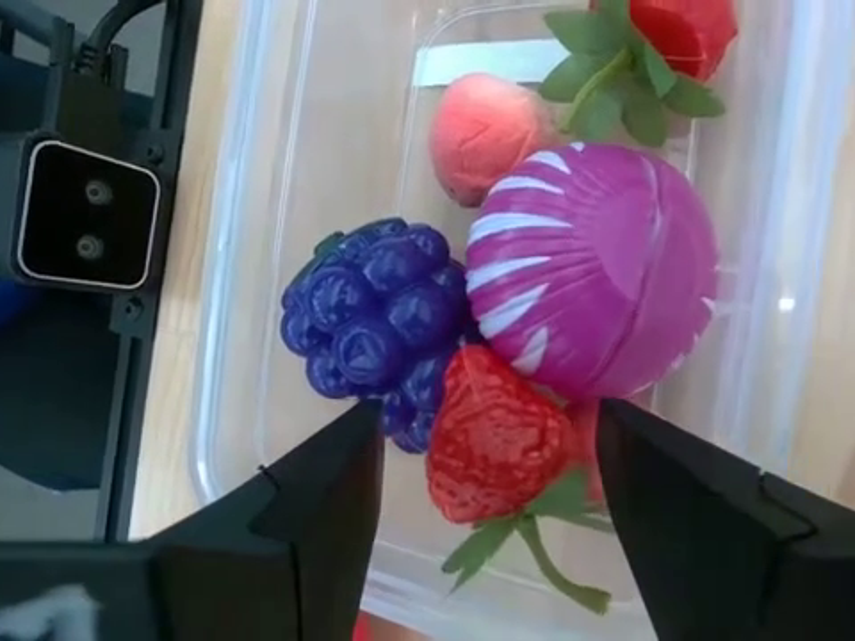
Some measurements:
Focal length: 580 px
If the tupperware is going to bump into the red strawberry seen at (x=504, y=430) by moving sideways, it has to move which way in the picture, right or left? Answer: right
After rotating the image 180 degrees, is the red strawberry seen at (x=504, y=430) on the left or right of the tupperware? Answer: left
